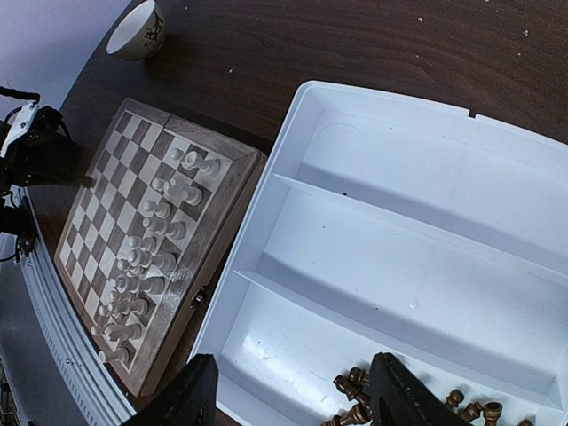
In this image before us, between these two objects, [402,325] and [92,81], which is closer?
[402,325]

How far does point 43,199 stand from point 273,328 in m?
0.612

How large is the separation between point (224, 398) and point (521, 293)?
0.236 m

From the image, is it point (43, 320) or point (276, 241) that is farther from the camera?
point (43, 320)

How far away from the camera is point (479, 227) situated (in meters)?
0.185

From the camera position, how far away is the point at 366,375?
0.188 meters

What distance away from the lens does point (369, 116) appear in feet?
0.776

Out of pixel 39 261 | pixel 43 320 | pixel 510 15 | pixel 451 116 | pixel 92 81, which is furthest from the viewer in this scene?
pixel 92 81

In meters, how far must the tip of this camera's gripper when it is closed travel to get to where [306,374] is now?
0.141

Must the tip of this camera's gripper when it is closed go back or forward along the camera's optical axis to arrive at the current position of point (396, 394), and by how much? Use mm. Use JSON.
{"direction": "back", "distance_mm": 21}

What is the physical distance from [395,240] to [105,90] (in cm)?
58.0

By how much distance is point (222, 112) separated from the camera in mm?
320

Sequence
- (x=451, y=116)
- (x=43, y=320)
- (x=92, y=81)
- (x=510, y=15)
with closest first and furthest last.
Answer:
1. (x=451, y=116)
2. (x=510, y=15)
3. (x=43, y=320)
4. (x=92, y=81)

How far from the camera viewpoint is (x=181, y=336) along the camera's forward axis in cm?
27.1

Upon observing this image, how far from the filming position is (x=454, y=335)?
0.175 m

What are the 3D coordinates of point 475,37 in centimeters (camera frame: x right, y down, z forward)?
(18.0, -16.7, 21.8)

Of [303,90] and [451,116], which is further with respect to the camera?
[303,90]

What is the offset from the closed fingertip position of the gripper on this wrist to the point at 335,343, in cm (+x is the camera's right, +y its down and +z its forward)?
(3.4, 4.5, 11.7)

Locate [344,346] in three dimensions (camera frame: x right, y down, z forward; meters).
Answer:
(0.042, 0.101, 0.206)

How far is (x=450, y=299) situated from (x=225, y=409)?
183mm

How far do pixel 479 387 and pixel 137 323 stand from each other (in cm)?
31.0

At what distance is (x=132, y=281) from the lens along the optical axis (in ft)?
0.764

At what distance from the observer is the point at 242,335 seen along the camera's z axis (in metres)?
0.242

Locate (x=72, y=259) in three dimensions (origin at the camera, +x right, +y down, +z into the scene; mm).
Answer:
(-310, 70, 352)

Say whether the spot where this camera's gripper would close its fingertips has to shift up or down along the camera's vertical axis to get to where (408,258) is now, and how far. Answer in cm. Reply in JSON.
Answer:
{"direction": "up", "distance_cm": 2.0}

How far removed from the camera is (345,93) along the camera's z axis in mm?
219

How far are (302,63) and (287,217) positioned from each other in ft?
0.546
